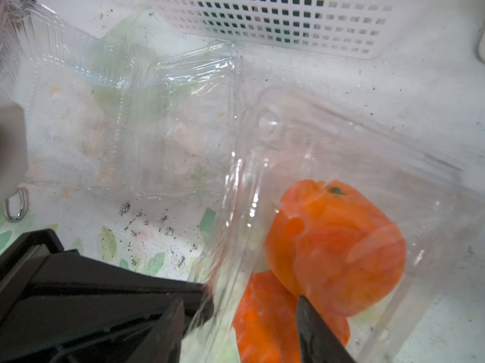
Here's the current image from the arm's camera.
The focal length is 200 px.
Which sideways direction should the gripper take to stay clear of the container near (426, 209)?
left
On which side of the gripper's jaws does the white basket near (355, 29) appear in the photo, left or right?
right
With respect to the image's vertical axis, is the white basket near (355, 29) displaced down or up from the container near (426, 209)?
up
